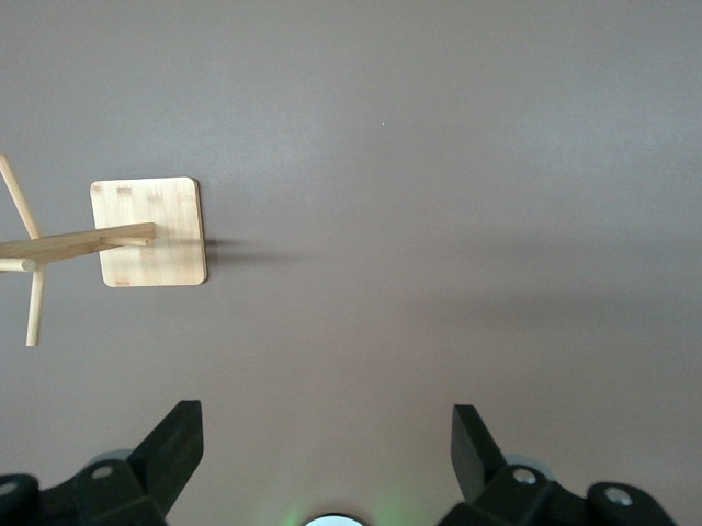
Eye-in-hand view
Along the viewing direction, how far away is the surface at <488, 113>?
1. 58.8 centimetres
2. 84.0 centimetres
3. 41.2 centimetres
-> 1
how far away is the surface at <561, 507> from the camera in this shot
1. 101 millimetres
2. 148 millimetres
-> 1
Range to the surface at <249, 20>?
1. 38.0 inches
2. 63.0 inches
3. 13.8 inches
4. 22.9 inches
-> 4
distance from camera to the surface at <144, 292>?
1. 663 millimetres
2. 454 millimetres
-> 1
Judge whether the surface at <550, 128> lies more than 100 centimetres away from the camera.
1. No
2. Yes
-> 1
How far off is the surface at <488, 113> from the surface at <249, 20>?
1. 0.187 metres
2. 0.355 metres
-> 2
